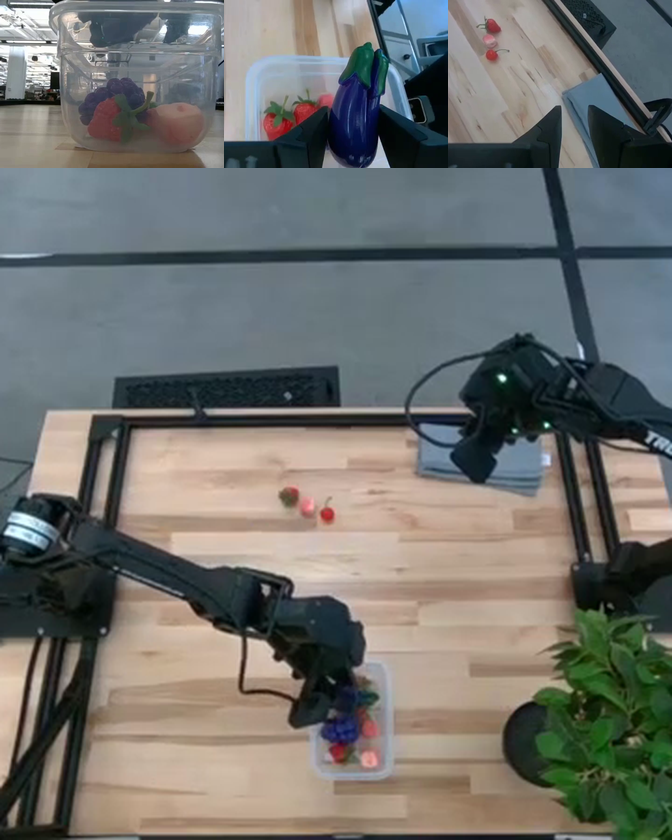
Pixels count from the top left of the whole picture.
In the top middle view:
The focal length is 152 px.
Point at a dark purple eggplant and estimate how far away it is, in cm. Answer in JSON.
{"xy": [357, 116], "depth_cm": 8.4}
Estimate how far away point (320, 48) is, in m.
0.256
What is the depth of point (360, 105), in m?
0.085
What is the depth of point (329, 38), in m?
0.271
